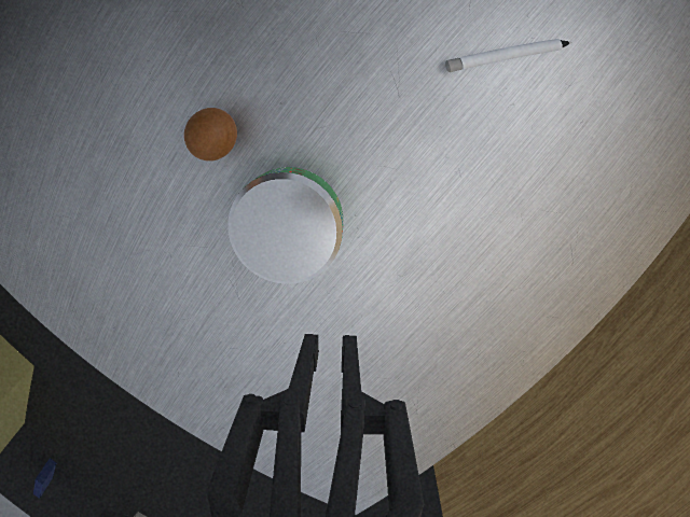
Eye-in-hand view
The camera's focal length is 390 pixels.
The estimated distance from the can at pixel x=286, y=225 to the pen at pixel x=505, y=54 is two hundred seven millimetres.
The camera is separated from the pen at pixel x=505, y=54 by two hundred forty-seven millimetres.
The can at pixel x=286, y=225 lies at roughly two hundred seventy-four millimetres from the camera.
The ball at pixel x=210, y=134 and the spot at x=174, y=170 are sixty-nine millimetres apart.
